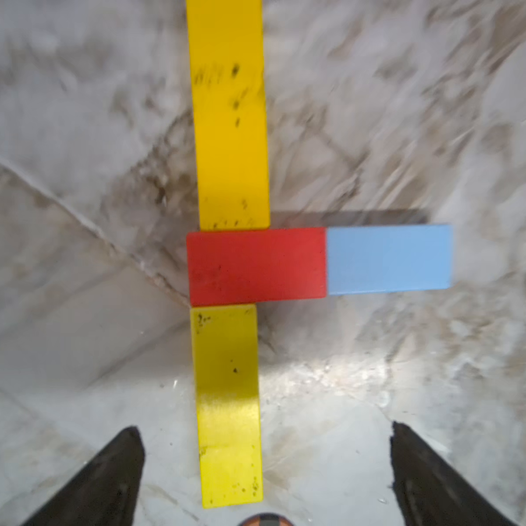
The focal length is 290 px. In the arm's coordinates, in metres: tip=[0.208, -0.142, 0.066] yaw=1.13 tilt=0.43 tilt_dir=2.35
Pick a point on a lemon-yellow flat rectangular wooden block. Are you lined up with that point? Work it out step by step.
Lemon-yellow flat rectangular wooden block: at (228, 406)
Where the gripper would land: (251, 383)
Offset right in the image ≈ -0.011 m
Offset up in the image ≈ -0.010 m
Image right, in the arm's axes = (cos(yaw), sin(yaw)) = (cos(1.13), sin(1.13)) = (0.427, 0.904)
Image up, in the arm's axes = (-sin(yaw), cos(yaw)) = (-0.904, 0.427)
Move = offset right * image right + offset up * image up = -0.011 * (0.427, 0.904) + (-0.010) * (-0.904, 0.427) = (0.004, -0.014) m
New position = tip + move = (0.208, -0.142) + (0.004, -0.014) = (0.212, -0.156) m
Distance to move = sqrt(0.004^2 + (-0.014)^2) = 0.015 m
Lined up (within 0.02 m)? 0.015 < 0.02, so yes
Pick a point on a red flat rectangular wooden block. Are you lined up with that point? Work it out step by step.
Red flat rectangular wooden block: at (256, 266)
Where the gripper would land: (251, 383)
Offset right in the image ≈ 0.003 m
Offset up in the image ≈ 0.051 m
Image right, in the arm's axes = (cos(yaw), sin(yaw)) = (cos(1.13), sin(1.13)) = (0.427, 0.904)
Image up, in the arm's axes = (-sin(yaw), cos(yaw)) = (-0.904, 0.427)
Move = offset right * image right + offset up * image up = 0.003 * (0.427, 0.904) + 0.051 * (-0.904, 0.427) = (-0.045, 0.024) m
New position = tip + move = (0.208, -0.142) + (-0.045, 0.024) = (0.163, -0.118) m
Distance to move = sqrt((-0.045)^2 + 0.024^2) = 0.051 m
Lined up (within 0.02 m)? 0.051 >= 0.02, so no
